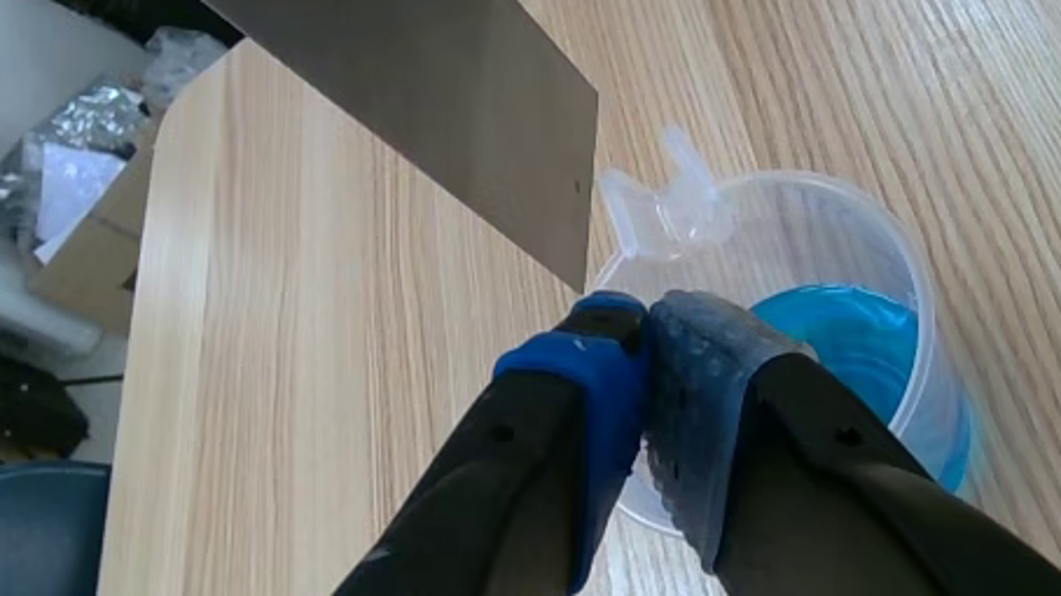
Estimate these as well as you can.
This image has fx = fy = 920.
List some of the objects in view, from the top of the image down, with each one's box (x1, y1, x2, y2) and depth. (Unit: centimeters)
clear plastic bag: [143, 28, 227, 115]; 192.9 cm
clear plastic cup: [596, 129, 972, 531]; 25.1 cm
cardboard box: [28, 140, 154, 334]; 190.7 cm

